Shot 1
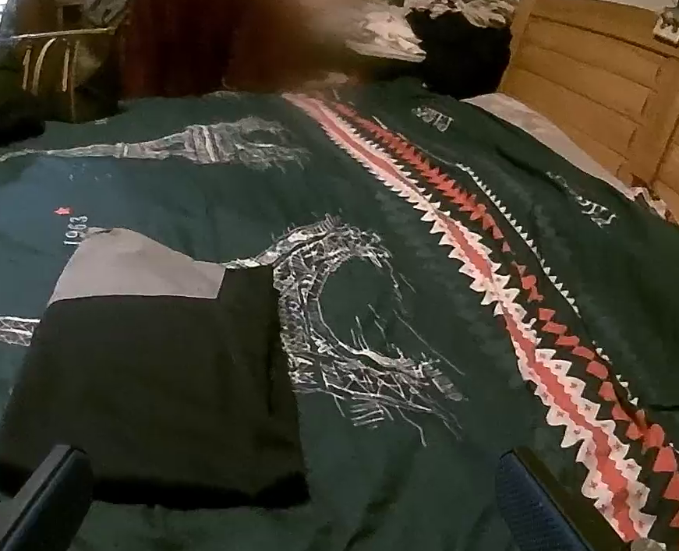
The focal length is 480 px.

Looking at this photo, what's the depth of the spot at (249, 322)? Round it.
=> 47 centimeters
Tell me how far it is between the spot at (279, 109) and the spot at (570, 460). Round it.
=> 109 centimeters
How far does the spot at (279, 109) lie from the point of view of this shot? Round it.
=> 120 centimeters
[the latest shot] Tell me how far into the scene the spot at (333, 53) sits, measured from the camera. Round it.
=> 148 centimeters
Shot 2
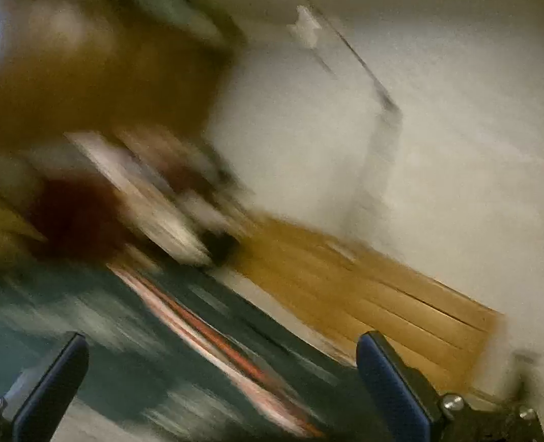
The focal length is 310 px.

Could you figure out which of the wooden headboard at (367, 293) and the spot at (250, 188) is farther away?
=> The spot at (250, 188)
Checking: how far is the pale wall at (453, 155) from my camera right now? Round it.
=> 117 centimeters
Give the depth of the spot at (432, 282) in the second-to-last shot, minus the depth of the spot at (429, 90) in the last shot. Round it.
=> -66 centimeters
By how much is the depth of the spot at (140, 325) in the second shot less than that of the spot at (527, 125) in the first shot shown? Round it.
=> 15 centimeters
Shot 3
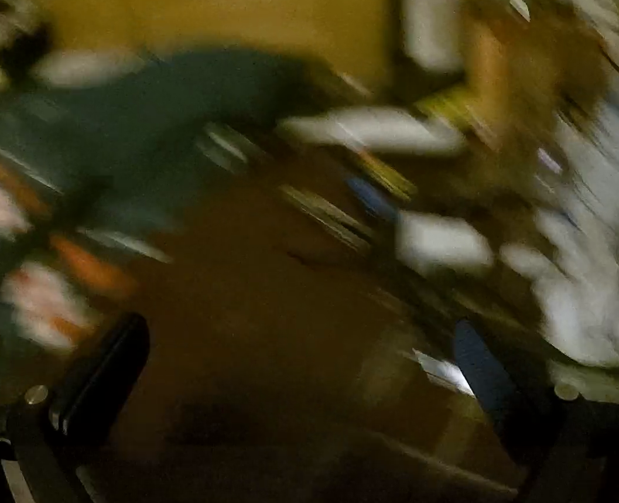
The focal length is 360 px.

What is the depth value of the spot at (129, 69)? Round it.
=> 49 centimeters
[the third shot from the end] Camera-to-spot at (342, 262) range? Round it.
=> 61 centimeters
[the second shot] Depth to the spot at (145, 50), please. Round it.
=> 176 centimeters
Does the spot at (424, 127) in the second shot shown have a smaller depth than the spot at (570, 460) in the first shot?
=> No
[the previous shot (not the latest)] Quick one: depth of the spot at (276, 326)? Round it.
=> 114 centimeters
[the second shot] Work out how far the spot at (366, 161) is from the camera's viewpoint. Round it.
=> 144 centimeters
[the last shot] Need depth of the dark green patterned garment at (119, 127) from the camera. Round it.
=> 47 centimeters
